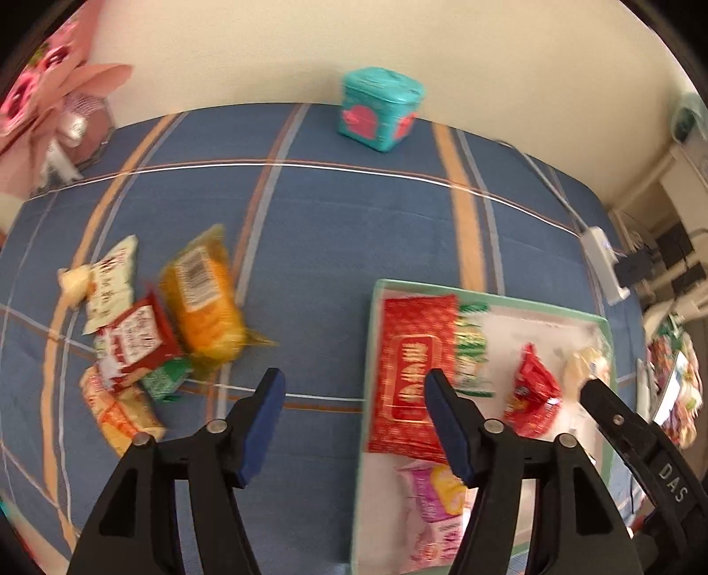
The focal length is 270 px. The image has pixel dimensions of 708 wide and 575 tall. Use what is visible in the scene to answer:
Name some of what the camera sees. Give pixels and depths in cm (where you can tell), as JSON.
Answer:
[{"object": "orange pack", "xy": [206, 296], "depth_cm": 15.9}, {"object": "green-rimmed box", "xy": [374, 336], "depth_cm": 18.2}, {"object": "white packet", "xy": [111, 283]}, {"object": "teal cube box", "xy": [381, 108], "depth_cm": 23.0}, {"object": "large red pack", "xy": [412, 371], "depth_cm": 17.7}, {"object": "red-white packet", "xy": [135, 343], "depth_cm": 13.4}]

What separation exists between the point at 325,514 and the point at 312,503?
0.013 meters

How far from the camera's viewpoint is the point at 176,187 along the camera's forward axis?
0.767 feet

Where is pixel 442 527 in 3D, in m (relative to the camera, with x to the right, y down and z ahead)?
(0.059, 0.145, 0.125)

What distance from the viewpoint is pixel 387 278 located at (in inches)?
8.87

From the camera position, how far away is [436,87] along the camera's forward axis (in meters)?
0.285

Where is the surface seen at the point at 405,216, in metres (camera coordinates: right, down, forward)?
(0.051, -0.085, 0.250)

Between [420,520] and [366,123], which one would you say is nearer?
[420,520]

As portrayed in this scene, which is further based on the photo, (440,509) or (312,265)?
(312,265)

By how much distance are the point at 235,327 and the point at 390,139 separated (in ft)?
0.858

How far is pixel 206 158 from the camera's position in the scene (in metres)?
0.252

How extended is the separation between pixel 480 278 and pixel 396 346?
4.60 inches

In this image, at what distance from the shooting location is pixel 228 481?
0.186ft

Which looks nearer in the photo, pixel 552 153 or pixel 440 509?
pixel 440 509

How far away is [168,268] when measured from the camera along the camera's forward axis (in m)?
0.170

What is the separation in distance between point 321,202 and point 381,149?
11.4cm

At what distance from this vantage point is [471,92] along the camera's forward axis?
28.0 centimetres

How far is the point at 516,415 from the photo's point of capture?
0.172 metres
